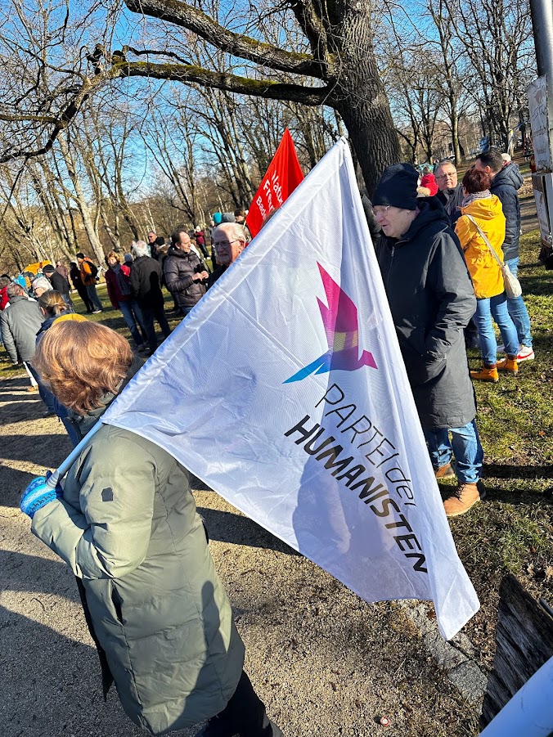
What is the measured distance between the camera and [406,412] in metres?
1.69

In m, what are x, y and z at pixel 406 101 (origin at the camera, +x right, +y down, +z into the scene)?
(10.28, -21.15, 39.16)

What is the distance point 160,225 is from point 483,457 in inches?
2532

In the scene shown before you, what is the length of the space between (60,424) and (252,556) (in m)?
4.60

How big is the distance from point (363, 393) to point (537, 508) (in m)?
2.11

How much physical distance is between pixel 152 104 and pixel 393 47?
10.7 ft

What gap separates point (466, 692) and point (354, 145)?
5.84m

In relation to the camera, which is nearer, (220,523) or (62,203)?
(220,523)

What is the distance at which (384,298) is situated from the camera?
5.40 ft

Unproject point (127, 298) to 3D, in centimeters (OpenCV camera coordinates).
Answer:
(-297, -138, 981)

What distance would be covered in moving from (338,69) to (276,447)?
217 inches

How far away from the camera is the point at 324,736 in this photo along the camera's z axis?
220cm

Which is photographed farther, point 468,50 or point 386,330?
point 468,50

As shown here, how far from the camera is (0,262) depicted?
151ft

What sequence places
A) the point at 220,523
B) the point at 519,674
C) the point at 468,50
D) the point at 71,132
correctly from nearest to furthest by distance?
the point at 519,674
the point at 220,523
the point at 71,132
the point at 468,50

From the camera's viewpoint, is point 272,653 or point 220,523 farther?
point 220,523

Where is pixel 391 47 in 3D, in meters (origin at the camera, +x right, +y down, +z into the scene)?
(1.52, -4.26, 6.55)

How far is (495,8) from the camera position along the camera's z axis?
643 inches

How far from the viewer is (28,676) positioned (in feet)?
9.57

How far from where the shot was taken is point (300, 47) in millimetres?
7113

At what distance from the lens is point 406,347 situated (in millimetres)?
2871

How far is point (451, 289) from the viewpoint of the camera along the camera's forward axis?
8.79ft

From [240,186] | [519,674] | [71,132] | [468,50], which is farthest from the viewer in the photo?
[240,186]
